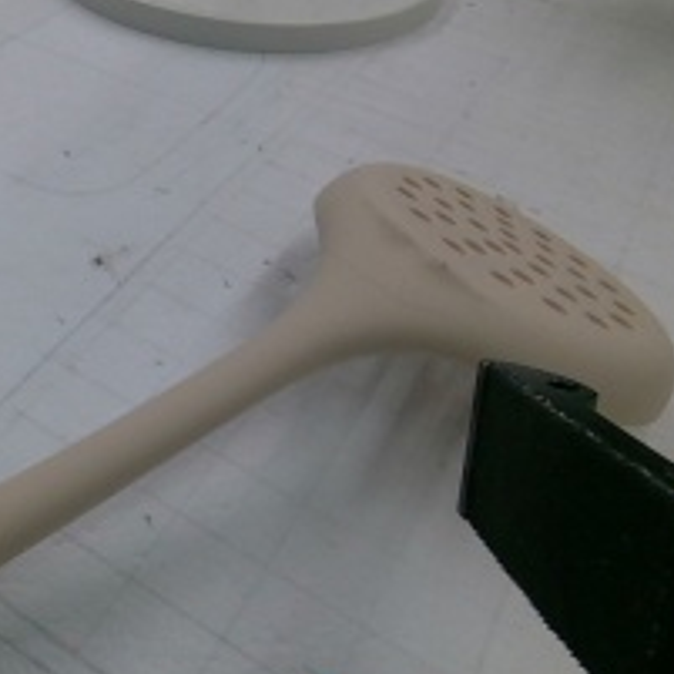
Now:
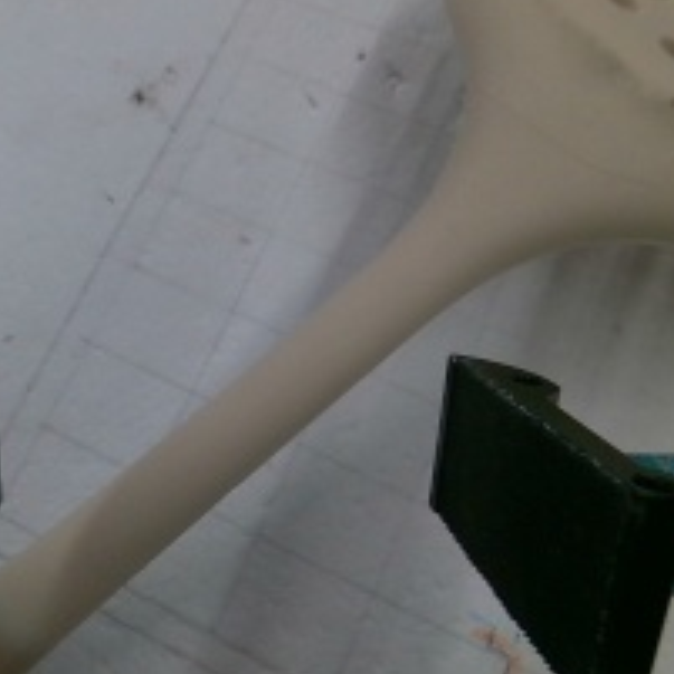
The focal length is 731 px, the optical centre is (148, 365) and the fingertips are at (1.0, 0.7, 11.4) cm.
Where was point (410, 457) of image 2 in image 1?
[268, 535]
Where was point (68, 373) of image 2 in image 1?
out of view
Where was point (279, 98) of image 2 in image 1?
[204, 278]
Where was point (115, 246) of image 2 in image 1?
[58, 352]
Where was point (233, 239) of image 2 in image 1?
[150, 361]
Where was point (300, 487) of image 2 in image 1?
[171, 545]
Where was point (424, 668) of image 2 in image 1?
out of view
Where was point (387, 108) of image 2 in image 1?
[281, 297]
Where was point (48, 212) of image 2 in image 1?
[11, 322]
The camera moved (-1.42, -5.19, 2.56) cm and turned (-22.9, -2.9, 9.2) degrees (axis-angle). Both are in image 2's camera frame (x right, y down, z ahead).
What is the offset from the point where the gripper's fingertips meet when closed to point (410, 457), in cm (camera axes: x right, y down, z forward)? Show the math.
Same point in image 1: (268, 535)
Lens distortion: small
Corrected for the turn = (268, 535) rotated by (22.9, 2.9, -9.2) degrees = (308, 215)
Parallax in y = 215 − 457 = -242 px
Pixels from centre = 215 − 365 = -150 px
Depth = (focal length × move down − pixels from centre × move ahead) ÷ parallax = (731 × (-5.19) − (-150) × 2.56) ÷ (-242) = (-3793.89 − (-384)) ÷ (-242) = -3409.89 ÷ (-242) = 14.1 cm
Right of the camera = (x − centre x) × depth ÷ focal length = (410 − 148) × 14.1 ÷ 731 = 5.1 cm
Down from the camera = (y − centre y) × depth ÷ focal length = (457 − 365) × 14.1 ÷ 731 = 1.8 cm
From the fingertips = (right, down, depth) − fingertips = (5.1, 1.8, 14.1) − (1.0, 0.7, 11.4) = (4.1, 1.1, 2.7) cm
Between the fingers? no
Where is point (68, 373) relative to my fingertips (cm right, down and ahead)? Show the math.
Same point in image 1: out of view, so can't triangulate
Estimated depth ≈ 15.1 cm
Right of the camera = (x − centre x) × depth ÷ focal length = (68 − 148) × 15.1 ÷ 731 = -1.7 cm
Down from the camera = (y − centre y) × depth ÷ focal length = (373 − 365) × 15.1 ÷ 731 = 0.2 cm
From the fingertips = (right, down, depth) − fingertips = (-1.7, 0.2, 15.1) − (1.0, 0.7, 11.4) = (-2.7, -0.5, 3.7) cm
Between the fingers? no
